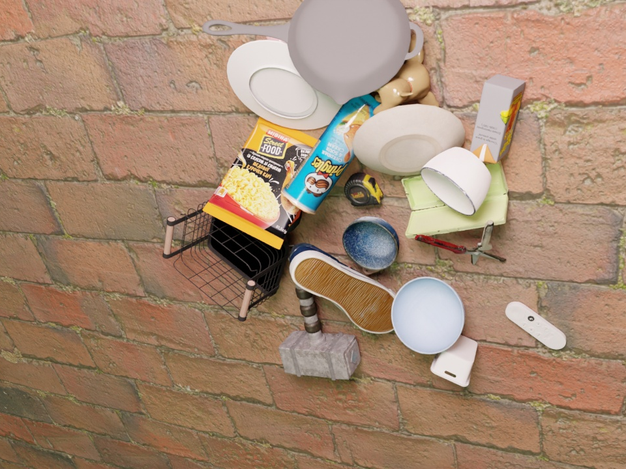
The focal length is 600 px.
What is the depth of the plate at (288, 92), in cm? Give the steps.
Edge pixels: (243, 44), (318, 128)
Actual span across the view ≈ 19.7 cm
Apparent span = √((318 - 243)² + (128 - 44)²) = 113 px
Distance = focal length · actual span / apparent span = 600 · 19.7 / 113 = 104.6 cm
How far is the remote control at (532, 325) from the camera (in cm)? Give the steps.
Edge pixels: (507, 304), (565, 346)
Actual span across the view ≈ 14.1 cm
Apparent span = √((565 - 507)² + (346 - 304)²) = 72 px
Distance = focal length · actual span / apparent span = 600 · 14.1 / 72 = 117.5 cm
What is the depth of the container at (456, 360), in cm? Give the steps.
Edge pixels: (466, 336), (446, 380)
Actual span across the view ≈ 9.7 cm
Apparent span = √((466 - 446)² + (380 - 336)²) = 48 px
Distance = focal length · actual span / apparent span = 600 · 9.7 / 48 = 121.2 cm
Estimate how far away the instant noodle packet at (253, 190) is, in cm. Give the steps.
Edge pixels: (294, 129), (242, 232)
Actual span across the view ≈ 21.3 cm
Apparent span = √((294 - 242)² + (232 - 129)²) = 115 px
Distance = focal length · actual span / apparent span = 600 · 21.3 / 115 = 111.1 cm
